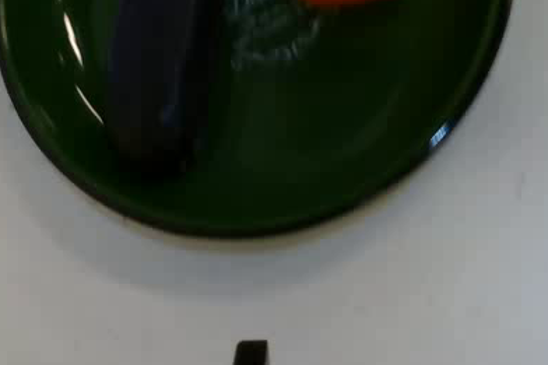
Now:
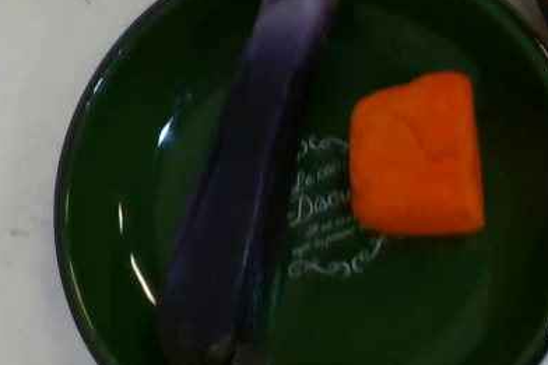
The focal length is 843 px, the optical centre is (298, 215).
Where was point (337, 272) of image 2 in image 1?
[278, 57]
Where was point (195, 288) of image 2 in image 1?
[136, 68]
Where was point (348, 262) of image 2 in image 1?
[288, 46]
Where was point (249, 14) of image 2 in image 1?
out of view
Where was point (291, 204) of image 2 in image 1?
out of view
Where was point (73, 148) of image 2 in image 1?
out of view
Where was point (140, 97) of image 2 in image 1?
out of view
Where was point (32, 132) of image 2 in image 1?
out of view
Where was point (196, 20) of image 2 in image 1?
out of view
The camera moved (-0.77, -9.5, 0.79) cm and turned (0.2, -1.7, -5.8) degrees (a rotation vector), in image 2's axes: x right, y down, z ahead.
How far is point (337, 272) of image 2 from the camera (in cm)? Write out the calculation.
Same point in image 1: (278, 57)
Lens distortion: small
Corrected for the turn = (278, 57) rotated by (-0.2, 1.7, 5.8) degrees = (319, 60)
Parallax in y = 60 - 272 = -212 px
Pixels from centre = 60 - 215 = -155 px
Depth = (focal length * move down - pixels from centre * move ahead) / parallax = (843 * (-9.5) - (-155) * 0.79) / (-212) = (-8008.5 - (-122.45)) / (-212) = -7886.05 / (-212) = 37.2 cm
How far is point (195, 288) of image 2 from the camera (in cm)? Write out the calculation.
Same point in image 1: (136, 68)
Lens distortion: small
Corrected for the turn = (136, 68) rotated by (-0.2, 1.7, 5.8) degrees = (177, 57)
Parallax in y = 57 - 288 = -231 px
Pixels from centre = 57 - 215 = -158 px
Depth = (focal length * move down - pixels from centre * move ahead) / parallax = (843 * (-9.5) - (-158) * 0.79) / (-231) = (-8008.5 - (-124.82)) / (-231) = -7883.68 / (-231) = 34.1 cm
